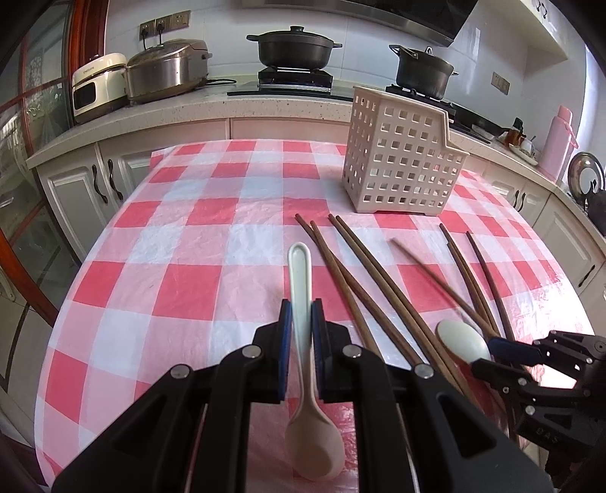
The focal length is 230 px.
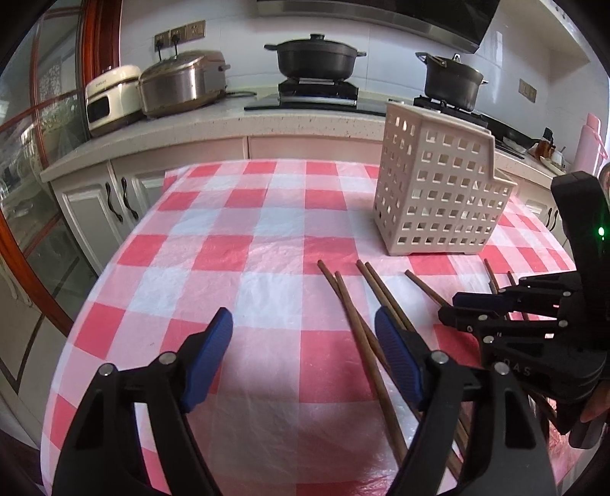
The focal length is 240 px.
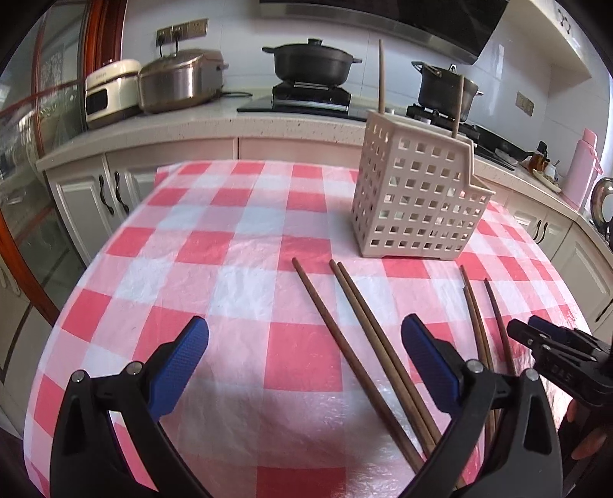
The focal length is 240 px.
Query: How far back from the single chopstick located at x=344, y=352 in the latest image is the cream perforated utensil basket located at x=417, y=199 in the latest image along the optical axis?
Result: about 1.6 inches
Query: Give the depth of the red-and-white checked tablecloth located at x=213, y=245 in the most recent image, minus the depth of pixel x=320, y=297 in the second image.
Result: 2.0 inches
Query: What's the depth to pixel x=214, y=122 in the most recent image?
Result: about 15.0 inches
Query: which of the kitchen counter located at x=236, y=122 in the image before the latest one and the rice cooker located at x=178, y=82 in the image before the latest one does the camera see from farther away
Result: the rice cooker
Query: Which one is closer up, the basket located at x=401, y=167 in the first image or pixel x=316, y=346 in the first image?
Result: pixel x=316, y=346 in the first image
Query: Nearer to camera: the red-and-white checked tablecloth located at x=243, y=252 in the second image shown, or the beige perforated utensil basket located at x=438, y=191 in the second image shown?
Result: the beige perforated utensil basket
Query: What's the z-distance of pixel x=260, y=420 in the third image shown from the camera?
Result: about 4.9 inches
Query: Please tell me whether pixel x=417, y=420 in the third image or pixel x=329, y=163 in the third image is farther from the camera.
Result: pixel x=329, y=163 in the third image
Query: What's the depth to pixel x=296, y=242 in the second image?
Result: about 9.9 inches
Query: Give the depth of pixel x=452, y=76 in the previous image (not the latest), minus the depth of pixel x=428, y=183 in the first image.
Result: 7.7 inches
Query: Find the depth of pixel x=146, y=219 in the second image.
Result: about 11.4 inches
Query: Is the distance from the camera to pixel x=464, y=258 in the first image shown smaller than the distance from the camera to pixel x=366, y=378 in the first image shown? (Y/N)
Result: N
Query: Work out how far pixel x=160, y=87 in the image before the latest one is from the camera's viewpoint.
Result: about 17.9 inches
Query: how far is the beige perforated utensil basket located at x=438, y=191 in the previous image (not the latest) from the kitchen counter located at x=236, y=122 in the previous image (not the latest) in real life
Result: about 14.2 inches
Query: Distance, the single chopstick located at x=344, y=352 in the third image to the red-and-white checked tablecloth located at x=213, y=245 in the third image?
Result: about 6.9 inches
